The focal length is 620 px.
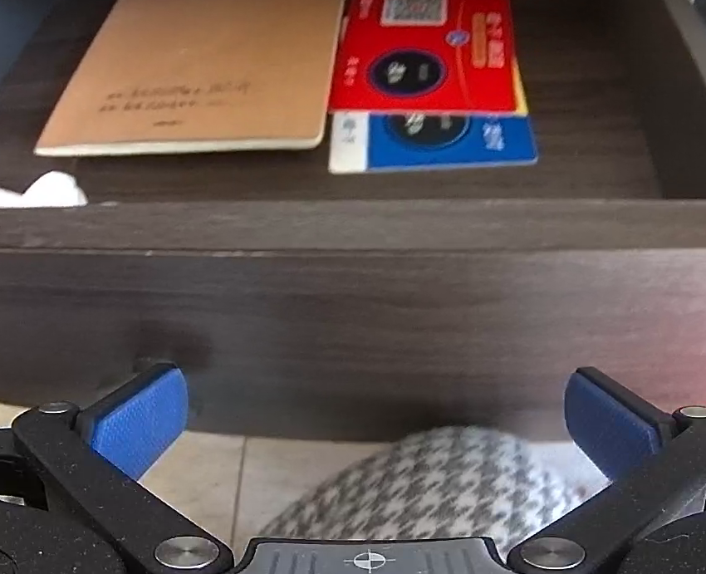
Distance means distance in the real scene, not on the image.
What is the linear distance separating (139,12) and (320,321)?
13.69 inches

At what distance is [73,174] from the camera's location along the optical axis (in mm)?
375

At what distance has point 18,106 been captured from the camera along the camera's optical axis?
1.401 feet

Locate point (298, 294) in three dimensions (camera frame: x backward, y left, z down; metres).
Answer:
(-0.191, 0.017, 0.002)

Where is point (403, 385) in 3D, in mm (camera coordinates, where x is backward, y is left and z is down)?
(-239, -19, 38)

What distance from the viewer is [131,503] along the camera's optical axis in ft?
0.229

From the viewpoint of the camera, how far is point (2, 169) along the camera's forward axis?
38.9cm

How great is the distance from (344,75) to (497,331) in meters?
0.258

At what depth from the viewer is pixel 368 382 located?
23.9 centimetres

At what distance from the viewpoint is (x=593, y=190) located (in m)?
0.324

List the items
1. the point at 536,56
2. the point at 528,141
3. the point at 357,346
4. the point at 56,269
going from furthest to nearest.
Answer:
the point at 536,56 → the point at 528,141 → the point at 357,346 → the point at 56,269

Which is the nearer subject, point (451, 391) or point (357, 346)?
point (357, 346)

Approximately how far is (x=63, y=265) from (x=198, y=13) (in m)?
0.296

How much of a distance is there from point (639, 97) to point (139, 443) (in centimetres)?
34.6

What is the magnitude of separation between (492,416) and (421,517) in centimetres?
6.4

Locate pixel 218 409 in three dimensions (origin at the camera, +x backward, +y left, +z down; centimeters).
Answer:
(-28.0, 6.2, 5.7)

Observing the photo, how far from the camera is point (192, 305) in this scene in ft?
0.662

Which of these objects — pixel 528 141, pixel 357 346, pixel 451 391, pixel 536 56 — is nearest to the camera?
pixel 357 346

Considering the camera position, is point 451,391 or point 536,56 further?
point 536,56

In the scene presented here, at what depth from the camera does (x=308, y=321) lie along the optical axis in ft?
0.666

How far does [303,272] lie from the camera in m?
0.180

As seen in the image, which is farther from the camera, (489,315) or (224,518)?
(224,518)

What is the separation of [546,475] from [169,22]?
385 mm
